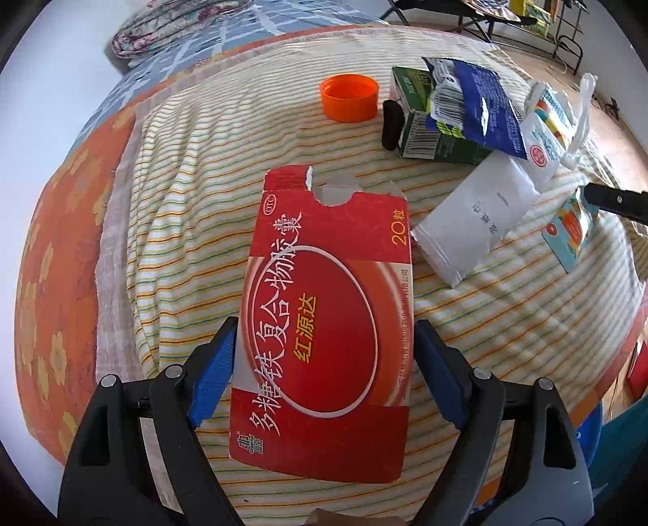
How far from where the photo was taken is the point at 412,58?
22.2cm

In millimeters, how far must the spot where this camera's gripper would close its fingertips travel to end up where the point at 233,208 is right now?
91

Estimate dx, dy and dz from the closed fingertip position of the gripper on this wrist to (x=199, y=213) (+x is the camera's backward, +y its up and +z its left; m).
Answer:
(-0.023, 0.064, 0.086)

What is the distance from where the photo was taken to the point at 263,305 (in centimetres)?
10.0

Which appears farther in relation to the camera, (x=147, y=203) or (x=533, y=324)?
(x=147, y=203)

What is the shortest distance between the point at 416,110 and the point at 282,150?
97 mm

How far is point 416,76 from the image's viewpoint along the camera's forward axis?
13.2cm

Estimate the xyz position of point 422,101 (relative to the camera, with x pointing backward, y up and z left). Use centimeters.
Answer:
(-11.9, 9.1, -5.8)

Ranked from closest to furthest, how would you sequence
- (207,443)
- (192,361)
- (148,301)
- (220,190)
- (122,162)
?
(192,361) → (207,443) → (148,301) → (220,190) → (122,162)

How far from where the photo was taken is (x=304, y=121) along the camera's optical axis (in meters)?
0.178

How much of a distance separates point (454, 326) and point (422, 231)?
5.2 cm

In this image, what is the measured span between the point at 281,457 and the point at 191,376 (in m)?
0.050

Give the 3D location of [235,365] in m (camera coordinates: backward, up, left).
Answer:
(-0.093, -0.046, 0.038)

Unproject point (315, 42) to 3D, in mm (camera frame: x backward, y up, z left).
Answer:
(-252, 297, 13)

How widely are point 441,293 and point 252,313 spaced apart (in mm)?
94

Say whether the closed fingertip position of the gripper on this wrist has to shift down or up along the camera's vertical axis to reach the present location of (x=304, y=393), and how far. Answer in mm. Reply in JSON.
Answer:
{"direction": "down", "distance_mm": 19}

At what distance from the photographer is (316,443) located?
0.255ft

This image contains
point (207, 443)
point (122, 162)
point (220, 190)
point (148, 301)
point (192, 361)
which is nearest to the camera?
point (192, 361)

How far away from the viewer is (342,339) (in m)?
0.093

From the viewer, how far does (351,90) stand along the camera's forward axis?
174 millimetres

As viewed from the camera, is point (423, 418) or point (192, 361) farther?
point (423, 418)

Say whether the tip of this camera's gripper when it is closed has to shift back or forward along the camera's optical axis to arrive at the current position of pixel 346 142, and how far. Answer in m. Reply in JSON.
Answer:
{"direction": "forward", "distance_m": 0.034}

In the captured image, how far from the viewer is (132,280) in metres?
0.138

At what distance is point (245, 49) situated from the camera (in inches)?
12.20

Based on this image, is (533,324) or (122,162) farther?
(122,162)

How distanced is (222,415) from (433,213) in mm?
153

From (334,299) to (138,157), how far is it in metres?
0.247
